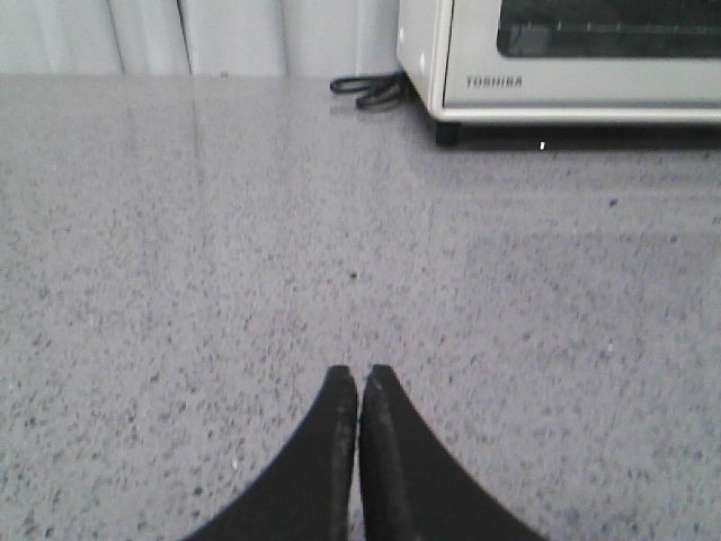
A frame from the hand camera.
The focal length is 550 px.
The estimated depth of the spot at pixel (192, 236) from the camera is 0.306 meters.
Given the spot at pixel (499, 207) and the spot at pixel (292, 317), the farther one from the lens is the spot at pixel (499, 207).
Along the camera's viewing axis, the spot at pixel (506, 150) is 0.431 meters out.
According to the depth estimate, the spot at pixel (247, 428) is 0.189 meters from the camera.
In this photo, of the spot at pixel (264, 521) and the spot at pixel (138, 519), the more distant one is the spot at pixel (138, 519).
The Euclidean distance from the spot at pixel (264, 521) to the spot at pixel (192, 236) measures 0.261 meters.
